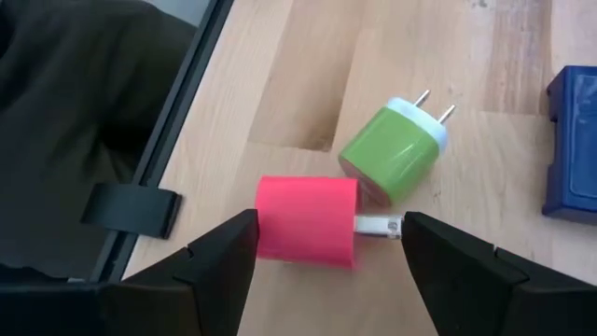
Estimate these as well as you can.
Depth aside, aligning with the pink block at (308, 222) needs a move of 0.8 centimetres to the left and 0.1 centimetres down.
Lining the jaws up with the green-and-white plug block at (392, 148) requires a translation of 2.3 centimetres to the right and 2.4 centimetres up.
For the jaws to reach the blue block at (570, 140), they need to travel 8.8 centimetres to the right, 2.7 centimetres up and 1.0 centimetres forward.
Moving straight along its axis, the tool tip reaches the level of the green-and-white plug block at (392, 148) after 1.0 centimetres.
